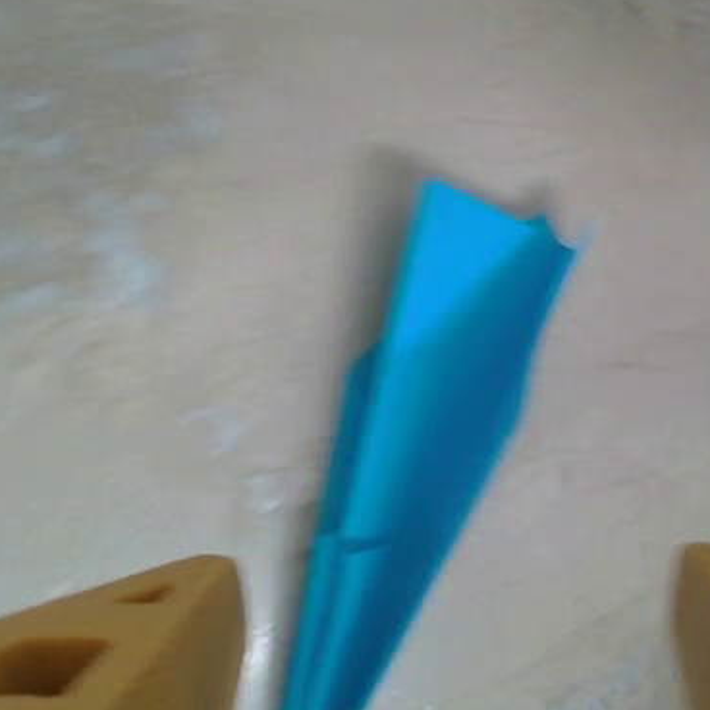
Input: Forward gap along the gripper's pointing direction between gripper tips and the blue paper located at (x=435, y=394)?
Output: The blue paper located at (x=435, y=394): 11.5cm.
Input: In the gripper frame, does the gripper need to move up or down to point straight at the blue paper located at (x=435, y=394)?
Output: Go down.
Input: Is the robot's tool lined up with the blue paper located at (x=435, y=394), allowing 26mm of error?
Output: no
